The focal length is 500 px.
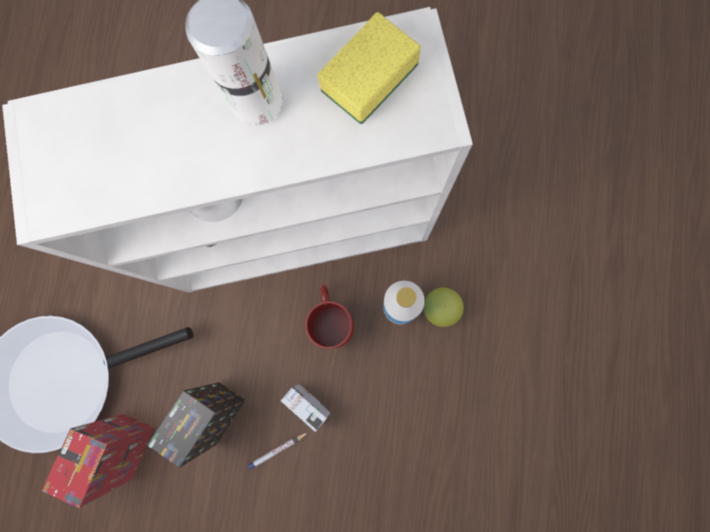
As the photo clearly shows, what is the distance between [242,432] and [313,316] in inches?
9.78

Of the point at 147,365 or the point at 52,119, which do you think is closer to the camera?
the point at 52,119

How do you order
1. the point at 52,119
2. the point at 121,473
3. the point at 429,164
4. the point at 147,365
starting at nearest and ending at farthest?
1. the point at 52,119
2. the point at 429,164
3. the point at 121,473
4. the point at 147,365

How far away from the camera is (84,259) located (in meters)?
0.605

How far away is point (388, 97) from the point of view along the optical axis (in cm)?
51.3

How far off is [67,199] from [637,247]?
92.7 cm

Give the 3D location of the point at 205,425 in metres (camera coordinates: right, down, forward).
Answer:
(-0.223, 0.238, 0.752)

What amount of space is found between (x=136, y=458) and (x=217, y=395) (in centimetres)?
21.0

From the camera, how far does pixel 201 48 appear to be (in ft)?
1.264

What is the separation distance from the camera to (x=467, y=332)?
930 millimetres

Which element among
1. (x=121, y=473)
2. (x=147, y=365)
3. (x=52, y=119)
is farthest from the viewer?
(x=147, y=365)

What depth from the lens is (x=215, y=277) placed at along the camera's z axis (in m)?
0.954

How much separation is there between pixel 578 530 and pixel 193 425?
2.210 ft

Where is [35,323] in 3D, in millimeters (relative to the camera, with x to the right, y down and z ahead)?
(-591, 106, 930)

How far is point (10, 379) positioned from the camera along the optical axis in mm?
949

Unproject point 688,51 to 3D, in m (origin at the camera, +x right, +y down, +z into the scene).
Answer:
(0.659, -0.424, 0.996)

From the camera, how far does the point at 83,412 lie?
93.3 cm

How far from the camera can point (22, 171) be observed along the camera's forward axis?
1.699ft

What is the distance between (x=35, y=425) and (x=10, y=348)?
0.497 ft

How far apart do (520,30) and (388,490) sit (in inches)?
36.49

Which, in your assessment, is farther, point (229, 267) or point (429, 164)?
point (229, 267)

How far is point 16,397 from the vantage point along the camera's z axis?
94.3 cm
